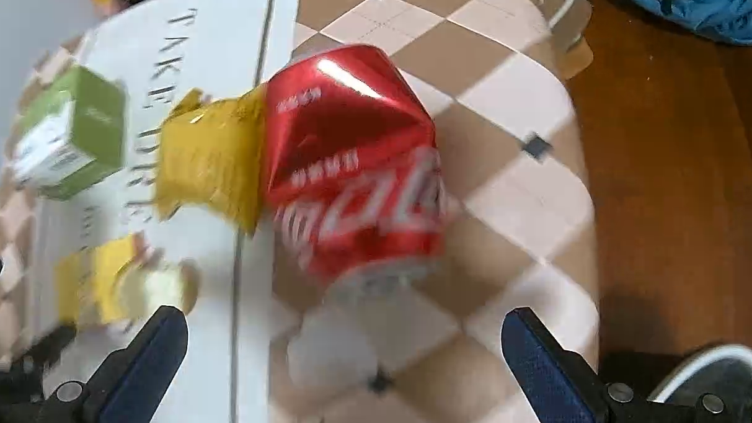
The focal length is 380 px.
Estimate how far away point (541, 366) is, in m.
0.082
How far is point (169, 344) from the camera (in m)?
0.094
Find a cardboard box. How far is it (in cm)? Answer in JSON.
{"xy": [69, 147], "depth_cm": 20.4}
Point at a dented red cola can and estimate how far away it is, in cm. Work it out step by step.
Position in the image: (351, 178)
Opposite edges: (262, 181), (438, 158)
Span in pixels = sqrt((438 - 262)^2 + (181 - 158)^2) = 177 px
Physical span ≈ 7.4 cm
Distance from the camera = focal length * physical span / span in pixels = 380 * 7.4 / 177 = 15.9 cm
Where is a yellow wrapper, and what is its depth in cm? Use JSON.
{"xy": [210, 145], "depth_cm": 18.6}
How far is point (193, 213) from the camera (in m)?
0.224
